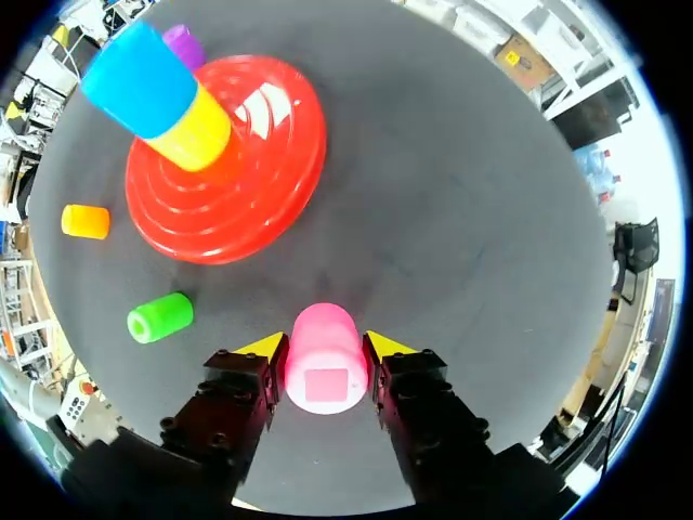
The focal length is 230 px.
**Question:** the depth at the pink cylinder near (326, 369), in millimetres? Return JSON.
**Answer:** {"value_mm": 84}

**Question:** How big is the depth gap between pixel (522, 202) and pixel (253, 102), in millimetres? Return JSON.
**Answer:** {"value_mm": 28}

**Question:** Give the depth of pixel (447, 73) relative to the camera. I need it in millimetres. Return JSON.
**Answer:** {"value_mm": 150}

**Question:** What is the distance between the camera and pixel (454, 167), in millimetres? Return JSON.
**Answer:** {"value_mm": 152}

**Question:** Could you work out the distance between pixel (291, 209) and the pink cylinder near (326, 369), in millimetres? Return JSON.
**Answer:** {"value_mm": 93}

